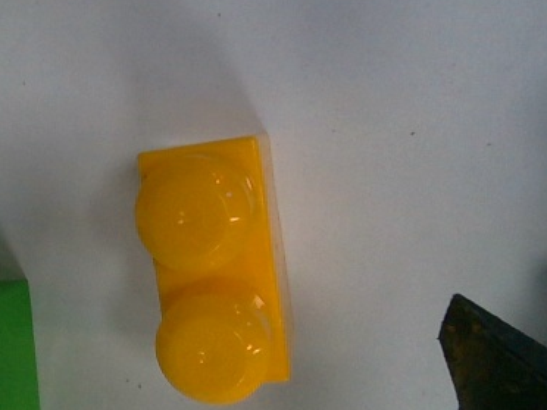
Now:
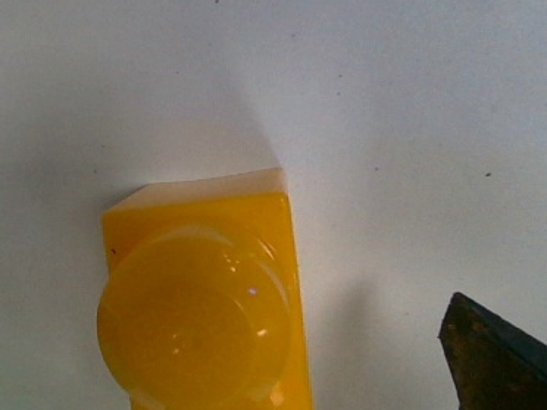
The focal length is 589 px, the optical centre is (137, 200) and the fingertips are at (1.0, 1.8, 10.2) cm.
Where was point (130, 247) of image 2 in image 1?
[156, 173]
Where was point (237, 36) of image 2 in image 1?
[233, 38]
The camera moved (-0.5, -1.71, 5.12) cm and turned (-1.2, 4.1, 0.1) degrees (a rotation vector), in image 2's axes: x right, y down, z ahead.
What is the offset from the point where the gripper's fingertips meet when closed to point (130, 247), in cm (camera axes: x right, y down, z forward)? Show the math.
Same point in image 1: (156, 173)
Lens distortion: small
With the camera's turn undone = (156, 173) rotated by (1.2, -4.1, -0.1) degrees = (114, 161)
Parallax in y = 161 - 247 = -86 px
Pixels from centre = 161 - 200 = -39 px
Depth = (focal length × move down - pixels from centre × move ahead) / parallax = (589 × (-1.71) - (-39) × 5.12) / (-86) = (-1007.19 - (-199.68)) / (-86) = -807.51 / (-86) = 9.4 cm
Right of the camera = (x - centre x) × depth / focal length = (130 - 137) × 9.4 / 589 = -0.1 cm
Down from the camera = (y - centre y) × depth / focal length = (247 - 200) × 9.4 / 589 = 0.8 cm
Offset = (right, down, depth) - fingertips = (-0.1, 0.8, 9.4) - (1.0, 1.8, 10.2) = (-1.1, -1.0, -0.8) cm
Is that point where the fingertips would close? maybe
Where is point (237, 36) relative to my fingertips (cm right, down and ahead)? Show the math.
Same point in image 1: (233, 38)
Lens distortion: small
With the camera's turn undone = (233, 38) rotated by (1.2, -4.1, -0.1) degrees = (190, 26)
Parallax in x = 190 - 237 = -47 px
Pixels from centre = 190 - 137 = 53 px
Depth = (focal length × move right - pixels from centre × move ahead) / parallax = (589 × (-0.5) - 53 × 5.12) / (-47) = (-294.5 - 271.36) / (-47) = -565.86 / (-47) = 12.0 cm
Right of the camera = (x - centre x) × depth / focal length = (237 - 137) × 12.0 / 589 = 2.0 cm
Down from the camera = (y - centre y) × depth / focal length = (36 - 200) × 12.0 / 589 = -3.3 cm
Offset = (right, down, depth) - fingertips = (2.0, -3.3, 12.0) - (1.0, 1.8, 10.2) = (1.0, -5.1, 1.8) cm
Is that point where the fingertips would close? no
